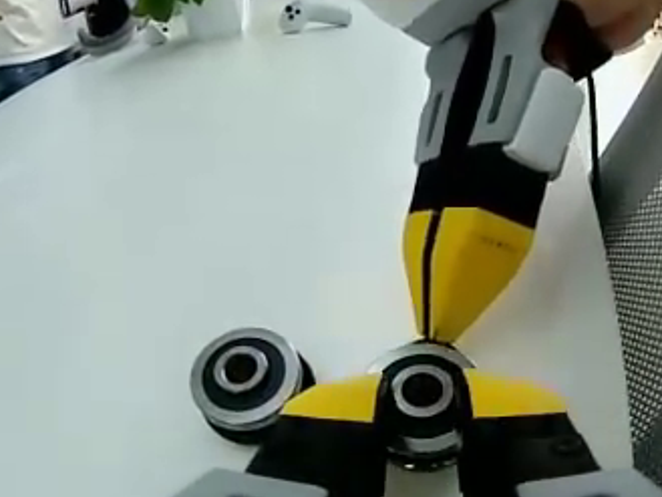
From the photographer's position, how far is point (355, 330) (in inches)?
6.90

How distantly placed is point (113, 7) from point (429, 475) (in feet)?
4.205

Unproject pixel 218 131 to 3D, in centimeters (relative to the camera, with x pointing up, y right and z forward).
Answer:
(10.0, -10.5, 36.4)

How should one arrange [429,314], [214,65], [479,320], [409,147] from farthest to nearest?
1. [214,65]
2. [409,147]
3. [479,320]
4. [429,314]

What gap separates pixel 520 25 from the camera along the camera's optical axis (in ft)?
0.399

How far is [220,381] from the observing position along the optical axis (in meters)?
0.142

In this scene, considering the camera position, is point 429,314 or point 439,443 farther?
point 429,314

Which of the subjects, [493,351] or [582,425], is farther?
[493,351]

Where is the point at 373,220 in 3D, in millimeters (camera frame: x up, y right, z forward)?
(15, 23, 230)

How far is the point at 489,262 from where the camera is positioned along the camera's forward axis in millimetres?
129

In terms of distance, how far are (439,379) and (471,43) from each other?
0.130 meters

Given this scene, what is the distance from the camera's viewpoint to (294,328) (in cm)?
18.2

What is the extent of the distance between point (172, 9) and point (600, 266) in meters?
0.817

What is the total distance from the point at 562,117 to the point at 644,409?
0.134 metres

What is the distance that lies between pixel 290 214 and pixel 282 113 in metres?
0.163

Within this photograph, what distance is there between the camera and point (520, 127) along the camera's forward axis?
116mm

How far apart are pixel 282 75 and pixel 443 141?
36.6cm

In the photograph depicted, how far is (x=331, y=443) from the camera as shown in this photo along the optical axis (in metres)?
0.084

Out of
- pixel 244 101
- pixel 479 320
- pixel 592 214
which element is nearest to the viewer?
pixel 479 320

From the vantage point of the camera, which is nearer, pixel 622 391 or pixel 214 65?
pixel 622 391

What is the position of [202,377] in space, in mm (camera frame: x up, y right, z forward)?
(-47, -48, 145)

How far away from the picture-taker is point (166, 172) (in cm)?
31.7

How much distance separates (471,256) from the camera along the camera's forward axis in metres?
0.128
